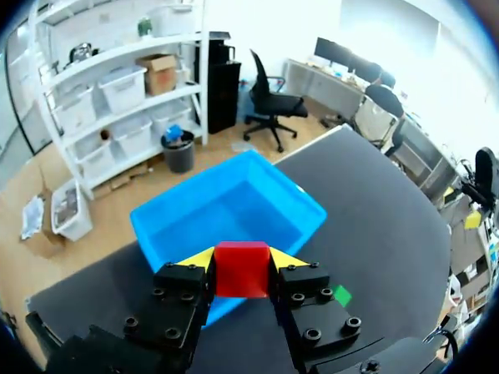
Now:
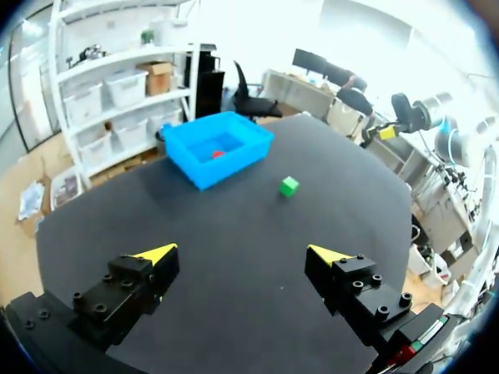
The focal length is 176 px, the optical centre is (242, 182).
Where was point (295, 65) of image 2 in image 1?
[318, 55]
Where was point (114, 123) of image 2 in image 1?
[113, 129]
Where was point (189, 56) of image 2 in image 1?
[197, 46]
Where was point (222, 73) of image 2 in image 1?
[238, 65]
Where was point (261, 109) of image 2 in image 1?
[284, 108]
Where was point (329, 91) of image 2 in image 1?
[356, 86]
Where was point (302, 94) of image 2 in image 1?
[326, 88]
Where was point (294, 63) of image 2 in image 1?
[316, 53]
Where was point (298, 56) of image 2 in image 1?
[320, 45]
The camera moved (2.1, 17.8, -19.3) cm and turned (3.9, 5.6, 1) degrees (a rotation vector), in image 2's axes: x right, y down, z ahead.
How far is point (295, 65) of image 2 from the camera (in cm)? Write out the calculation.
Same point in image 1: (318, 55)
Lens distortion: too large to triangulate
Estimated depth: about 258.2 cm
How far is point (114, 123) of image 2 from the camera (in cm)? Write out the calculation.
Same point in image 1: (113, 129)
Lens distortion: too large to triangulate
Estimated depth: about 112.2 cm
